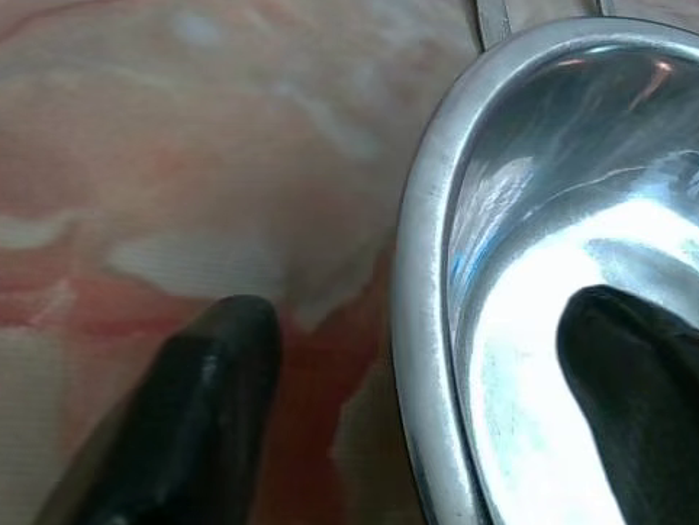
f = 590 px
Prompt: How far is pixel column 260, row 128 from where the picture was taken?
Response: Close to 148 mm.

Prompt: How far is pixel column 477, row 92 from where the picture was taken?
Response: Close to 106 mm.

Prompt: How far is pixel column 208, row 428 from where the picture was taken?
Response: Close to 64 mm.

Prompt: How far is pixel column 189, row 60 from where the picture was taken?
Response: Close to 152 mm.

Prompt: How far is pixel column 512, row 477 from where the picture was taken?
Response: Close to 120 mm.

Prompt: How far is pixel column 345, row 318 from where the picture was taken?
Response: Close to 129 mm.

